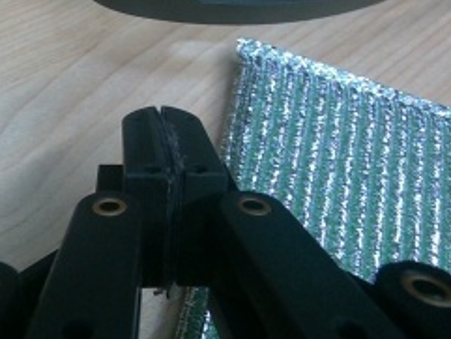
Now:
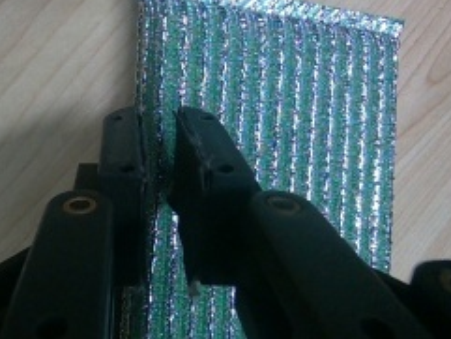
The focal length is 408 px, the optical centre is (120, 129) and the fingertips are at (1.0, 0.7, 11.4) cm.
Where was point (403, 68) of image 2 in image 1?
out of view
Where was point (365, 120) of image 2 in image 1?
[440, 187]
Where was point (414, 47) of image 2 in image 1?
out of view
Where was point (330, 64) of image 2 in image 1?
[401, 134]
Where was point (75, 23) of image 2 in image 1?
[176, 83]
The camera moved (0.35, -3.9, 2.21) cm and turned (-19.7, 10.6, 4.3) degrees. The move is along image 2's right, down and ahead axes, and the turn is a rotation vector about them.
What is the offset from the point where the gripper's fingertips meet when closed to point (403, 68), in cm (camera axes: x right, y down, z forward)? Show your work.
In image 1: out of view, so can't triangulate
Depth by eye ≈ 15.4 cm
Right of the camera = (x - centre x) * depth / focal length = (403 - 120) * 15.4 / 408 = 10.7 cm
Down from the camera = (y - centre y) * depth / focal length = (68 - 129) * 15.4 / 408 = -2.3 cm
From the fingertips = (right, down, depth) - fingertips = (10.7, -2.3, 15.4) - (1.0, 0.7, 11.4) = (9.7, -3.0, 4.0) cm
Is that point where the fingertips would close? no
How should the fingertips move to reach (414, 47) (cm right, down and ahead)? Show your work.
In image 1: out of view, so can't triangulate
Depth by eye ≈ 15.6 cm
Right of the camera ≈ 11.4 cm
Down from the camera ≈ -3.2 cm
From the fingertips = (right, down, depth) - fingertips = (11.4, -3.2, 15.6) - (1.0, 0.7, 11.4) = (10.4, -3.9, 4.2) cm
Is that point where the fingertips would close? no
